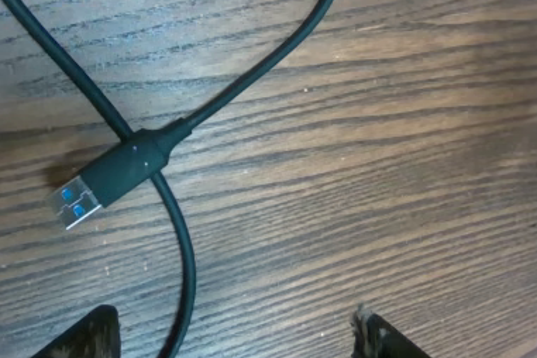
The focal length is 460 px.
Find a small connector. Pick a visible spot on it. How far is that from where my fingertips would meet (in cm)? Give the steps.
Where the fingertips would meet: at (239, 333), depth ≈ 9.5 cm
Small connector: at (75, 205), depth ≈ 13.9 cm
Forward = object depth - fingertip depth = 13.9 - 9.5 = 4.4 cm
Right of the fingertips ≈ -5.0 cm
Down from the fingertips ≈ -2.3 cm
Straight-line distance = √(forward² + right² + down²) = √(4.4² + (-5.0)² + (-2.3)²) = 7.0 cm
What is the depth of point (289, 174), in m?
0.174
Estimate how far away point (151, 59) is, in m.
0.152
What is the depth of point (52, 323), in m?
0.151
